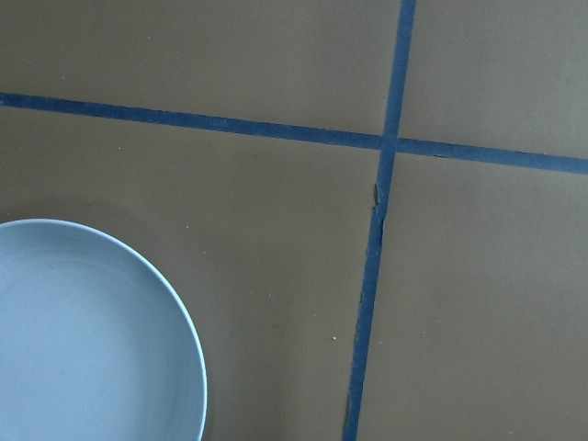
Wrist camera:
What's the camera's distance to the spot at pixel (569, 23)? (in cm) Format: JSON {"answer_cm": 28.7}
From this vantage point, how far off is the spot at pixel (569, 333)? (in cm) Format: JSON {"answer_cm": 29.2}
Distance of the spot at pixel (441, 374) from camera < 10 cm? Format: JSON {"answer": false}
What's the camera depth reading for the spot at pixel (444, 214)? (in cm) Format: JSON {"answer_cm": 29.6}
